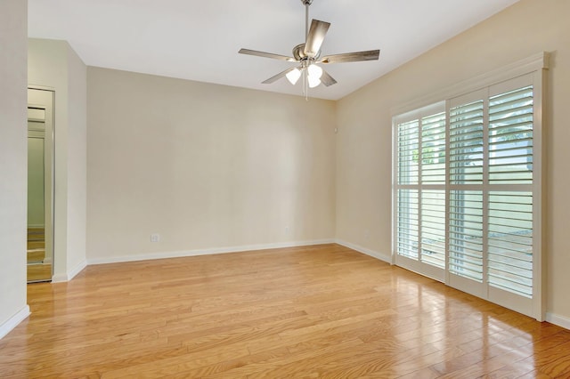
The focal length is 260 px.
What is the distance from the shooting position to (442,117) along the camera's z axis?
3170mm

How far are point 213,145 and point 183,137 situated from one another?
0.47m

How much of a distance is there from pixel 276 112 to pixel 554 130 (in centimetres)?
369

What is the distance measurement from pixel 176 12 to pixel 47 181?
2.40 metres

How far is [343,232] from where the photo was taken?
200 inches

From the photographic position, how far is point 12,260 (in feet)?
7.00

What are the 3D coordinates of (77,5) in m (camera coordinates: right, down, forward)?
(-1.96, -1.74, 2.49)

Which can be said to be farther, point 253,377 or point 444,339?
point 444,339

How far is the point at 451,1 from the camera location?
7.84 feet

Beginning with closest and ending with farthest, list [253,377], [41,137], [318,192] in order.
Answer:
[253,377] < [41,137] < [318,192]

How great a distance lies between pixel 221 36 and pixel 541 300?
399cm

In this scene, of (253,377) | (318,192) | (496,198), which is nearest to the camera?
(253,377)

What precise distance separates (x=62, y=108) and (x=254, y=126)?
2608 mm

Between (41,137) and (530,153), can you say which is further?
(41,137)

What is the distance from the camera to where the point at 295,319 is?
228 centimetres

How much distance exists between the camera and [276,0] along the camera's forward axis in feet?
7.85

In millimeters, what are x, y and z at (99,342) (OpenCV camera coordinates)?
(-1358, 1123, 1929)

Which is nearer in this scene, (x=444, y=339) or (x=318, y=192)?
(x=444, y=339)

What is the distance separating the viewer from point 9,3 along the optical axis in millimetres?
2072

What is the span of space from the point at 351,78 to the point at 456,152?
6.53ft

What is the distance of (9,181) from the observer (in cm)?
209

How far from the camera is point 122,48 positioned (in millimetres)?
3270

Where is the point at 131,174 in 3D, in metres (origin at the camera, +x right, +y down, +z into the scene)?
(-2.32, -0.22, 3.98)
